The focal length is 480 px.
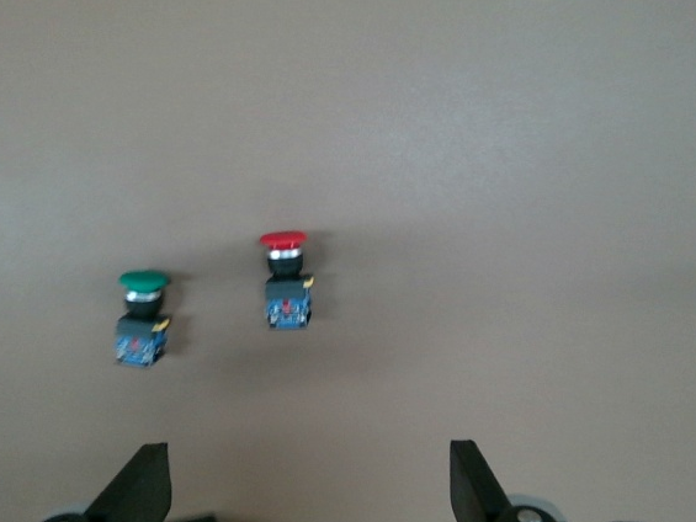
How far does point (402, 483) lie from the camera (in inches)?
17.18

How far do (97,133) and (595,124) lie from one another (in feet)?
1.354

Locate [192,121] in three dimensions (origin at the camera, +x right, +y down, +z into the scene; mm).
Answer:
(-130, -117, 402)

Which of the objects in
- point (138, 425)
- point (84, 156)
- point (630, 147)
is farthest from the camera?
point (138, 425)

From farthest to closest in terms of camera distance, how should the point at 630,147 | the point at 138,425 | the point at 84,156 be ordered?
1. the point at 138,425
2. the point at 84,156
3. the point at 630,147

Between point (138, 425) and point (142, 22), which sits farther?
point (138, 425)

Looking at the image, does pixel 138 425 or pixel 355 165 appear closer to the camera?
pixel 355 165

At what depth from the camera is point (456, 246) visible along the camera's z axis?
40.2 centimetres

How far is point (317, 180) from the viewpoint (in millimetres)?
402

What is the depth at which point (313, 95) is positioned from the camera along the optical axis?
0.393 metres

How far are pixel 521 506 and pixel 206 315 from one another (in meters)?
0.359

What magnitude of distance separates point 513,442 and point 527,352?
0.085 meters

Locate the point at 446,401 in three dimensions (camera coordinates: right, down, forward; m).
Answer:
(0.088, 0.126, 0.422)

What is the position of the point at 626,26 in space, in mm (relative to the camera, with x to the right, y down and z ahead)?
(213, -180, 370)

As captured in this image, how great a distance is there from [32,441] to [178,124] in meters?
0.340

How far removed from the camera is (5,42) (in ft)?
1.320

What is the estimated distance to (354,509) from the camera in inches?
17.44

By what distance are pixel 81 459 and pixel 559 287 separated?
47.5 centimetres

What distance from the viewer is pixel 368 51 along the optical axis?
385 millimetres

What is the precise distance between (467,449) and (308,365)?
11.80 inches

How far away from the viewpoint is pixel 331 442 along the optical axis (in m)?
0.435

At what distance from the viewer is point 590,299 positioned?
40.1 cm
